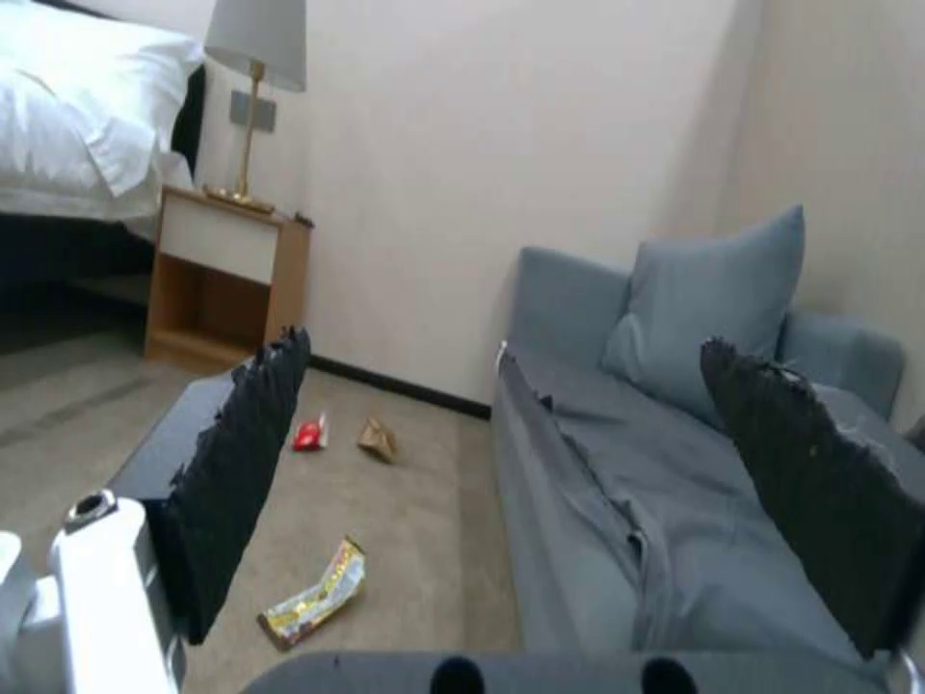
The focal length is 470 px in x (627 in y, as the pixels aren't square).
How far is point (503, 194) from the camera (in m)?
1.920
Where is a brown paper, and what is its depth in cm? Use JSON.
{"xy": [377, 440], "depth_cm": 138.6}
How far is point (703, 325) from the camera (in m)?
1.367
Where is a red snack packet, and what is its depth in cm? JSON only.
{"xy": [313, 432], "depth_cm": 132.6}
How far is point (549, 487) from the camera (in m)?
0.733
